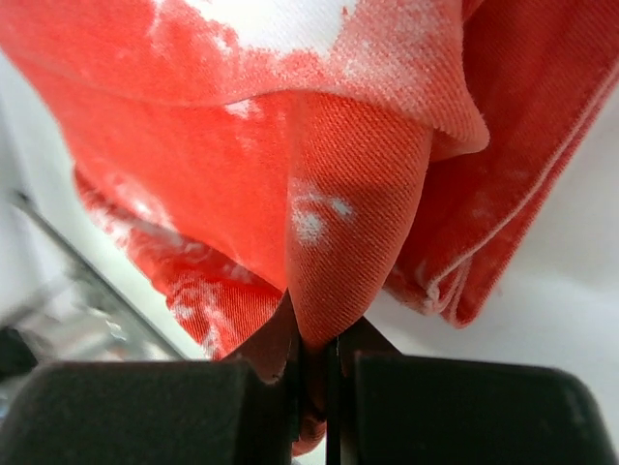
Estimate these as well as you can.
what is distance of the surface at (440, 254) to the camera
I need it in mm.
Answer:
129 millimetres
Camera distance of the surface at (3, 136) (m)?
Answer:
0.535 metres
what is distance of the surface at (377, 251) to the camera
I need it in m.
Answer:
0.089 metres
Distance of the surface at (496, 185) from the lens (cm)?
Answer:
11.7 centimetres
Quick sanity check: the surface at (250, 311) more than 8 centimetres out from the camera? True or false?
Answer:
true
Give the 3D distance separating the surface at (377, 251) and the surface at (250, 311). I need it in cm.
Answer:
10.9 centimetres
